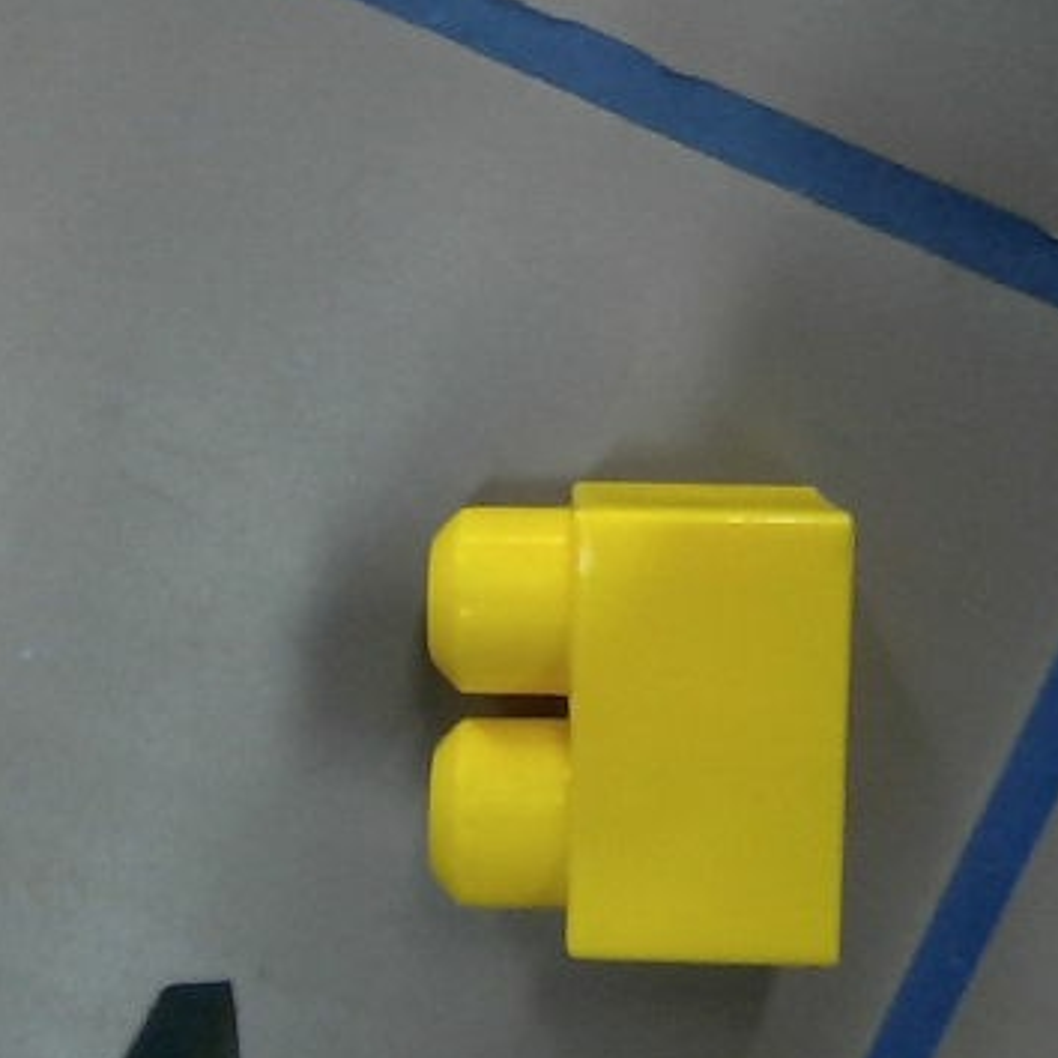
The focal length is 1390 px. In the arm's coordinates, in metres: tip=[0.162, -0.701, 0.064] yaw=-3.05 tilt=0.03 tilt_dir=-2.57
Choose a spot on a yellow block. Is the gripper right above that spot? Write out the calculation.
Yellow block: at (679, 605)
Spot straight below the gripper: (650, 901)
Gap right in the picture ≈ 0.004 m
Gap up in the picture ≈ 0.042 m
Picture right, in the arm's axes = (cos(yaw), sin(yaw)) = (cos(-3.05), sin(-3.05)) = (-0.996, -0.091)
Picture up, in the arm's axes = (-sin(yaw), cos(yaw)) = (0.091, -0.996)
Move = gap right × picture right + gap up × picture up = 0.004 × (-0.996, -0.091) + 0.042 × (0.091, -0.996) = (0.000, -0.042) m
New position = tip + move = (0.162, -0.701) + (0.000, -0.042) = (0.162, -0.743) m
Length of the move = √(0.000² + (-0.042)²) = 0.042 m
Lined up (within 0.02 m)? 0.042 ≥ 0.02, so no
